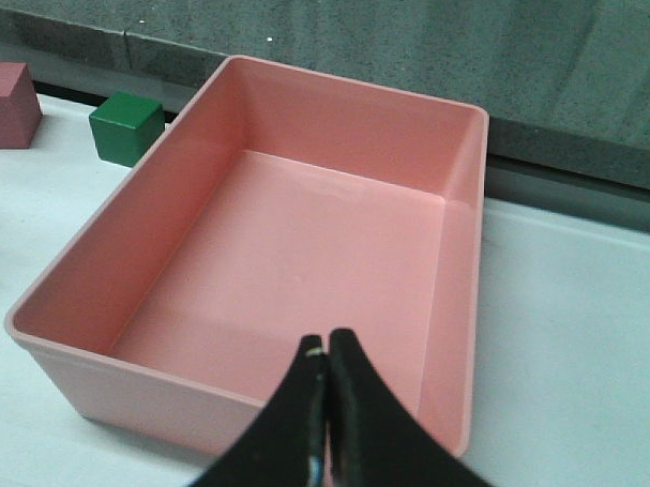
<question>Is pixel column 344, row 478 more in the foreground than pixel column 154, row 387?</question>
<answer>yes</answer>
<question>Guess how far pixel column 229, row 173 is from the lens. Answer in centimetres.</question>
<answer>51.9 centimetres</answer>
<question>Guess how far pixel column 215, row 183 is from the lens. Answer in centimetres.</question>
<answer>50.1 centimetres</answer>
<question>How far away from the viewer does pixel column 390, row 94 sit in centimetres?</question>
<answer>47.3 centimetres</answer>
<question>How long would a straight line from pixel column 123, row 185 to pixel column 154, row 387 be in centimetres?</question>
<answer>14.3 centimetres</answer>
